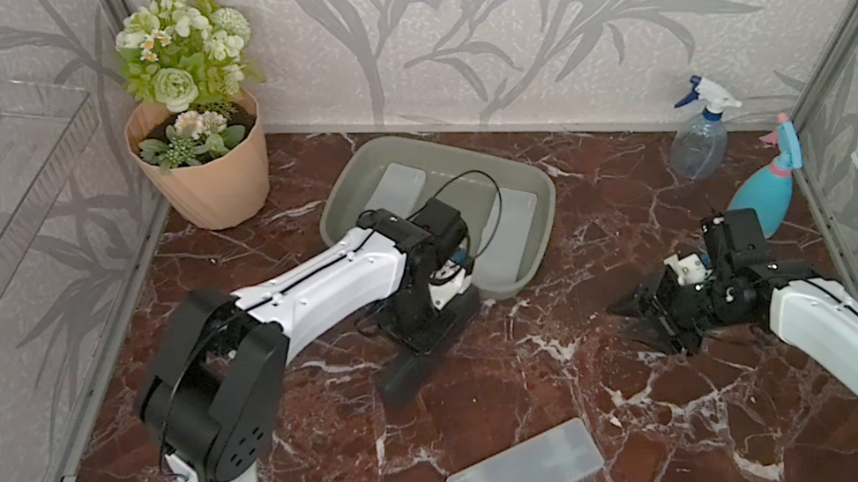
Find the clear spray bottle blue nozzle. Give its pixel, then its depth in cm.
(699, 146), 116.7 cm
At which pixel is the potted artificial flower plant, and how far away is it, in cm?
(202, 137), 95.7 cm
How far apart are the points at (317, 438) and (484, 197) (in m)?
0.477
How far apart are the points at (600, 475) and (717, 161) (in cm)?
60.1
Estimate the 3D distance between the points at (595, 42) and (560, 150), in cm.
20.6
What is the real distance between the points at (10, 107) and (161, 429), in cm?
53.7
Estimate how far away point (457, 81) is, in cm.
119.3
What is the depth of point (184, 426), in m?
0.485
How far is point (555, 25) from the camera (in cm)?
111.0
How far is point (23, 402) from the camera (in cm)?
85.2
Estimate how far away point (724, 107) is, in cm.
106.2
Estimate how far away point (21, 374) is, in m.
0.846
